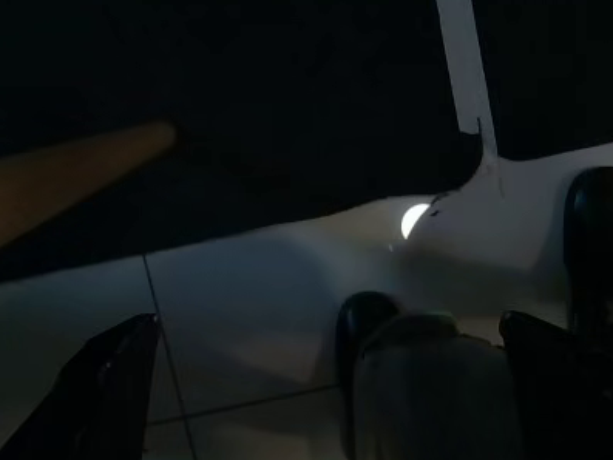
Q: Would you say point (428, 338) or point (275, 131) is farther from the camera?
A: point (275, 131)
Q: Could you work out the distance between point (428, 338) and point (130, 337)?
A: 0.236 metres
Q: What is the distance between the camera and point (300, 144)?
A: 0.573 metres
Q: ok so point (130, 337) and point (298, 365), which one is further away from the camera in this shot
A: point (298, 365)
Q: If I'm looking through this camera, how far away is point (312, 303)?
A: 0.596 metres
